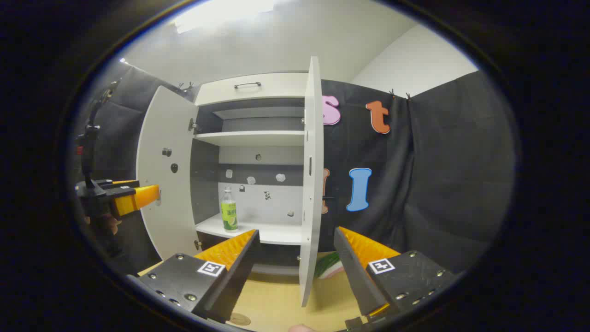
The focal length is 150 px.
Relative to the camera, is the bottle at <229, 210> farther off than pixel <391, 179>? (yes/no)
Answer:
No.
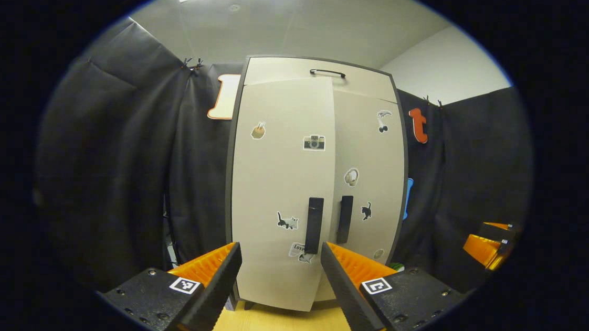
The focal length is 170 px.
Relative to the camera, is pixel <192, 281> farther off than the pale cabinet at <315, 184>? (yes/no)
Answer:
No.
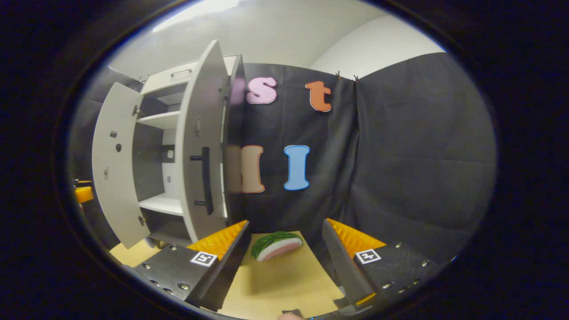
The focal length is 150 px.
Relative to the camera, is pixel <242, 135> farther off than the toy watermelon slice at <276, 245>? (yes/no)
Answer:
Yes.
